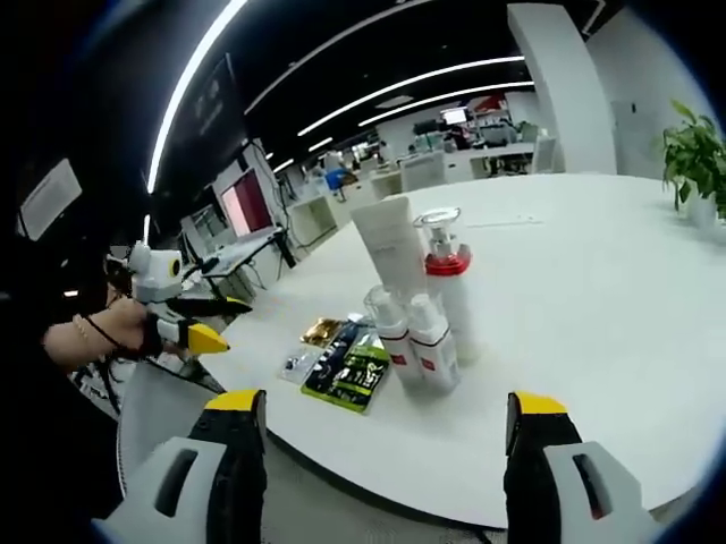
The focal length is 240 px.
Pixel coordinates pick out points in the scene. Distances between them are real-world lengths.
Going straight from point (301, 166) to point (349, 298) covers 547 centimetres.
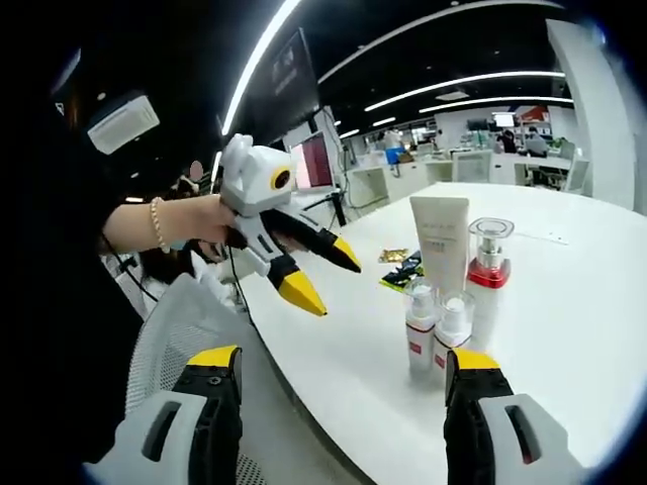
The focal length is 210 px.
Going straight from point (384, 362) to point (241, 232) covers 23 centimetres.
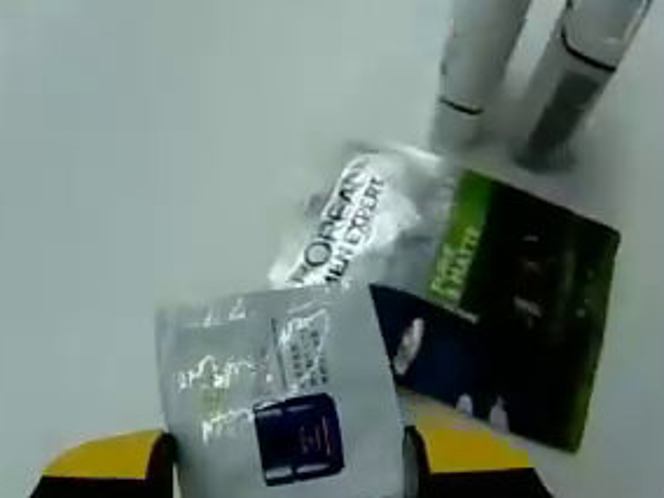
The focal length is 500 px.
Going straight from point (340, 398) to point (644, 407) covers 17 centimetres.
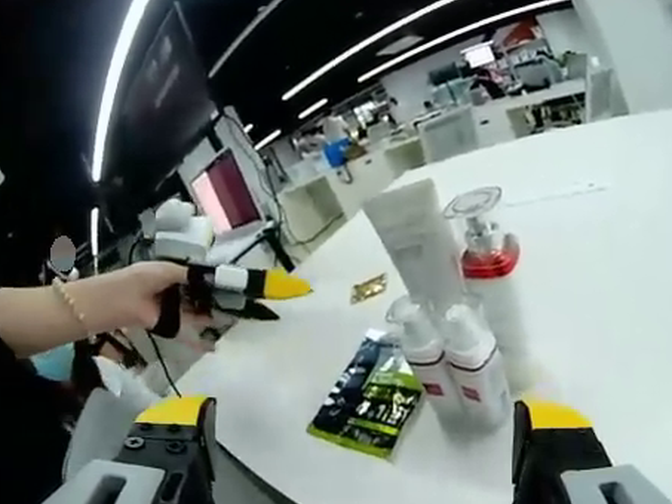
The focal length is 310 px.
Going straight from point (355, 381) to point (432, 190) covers 23 centimetres.
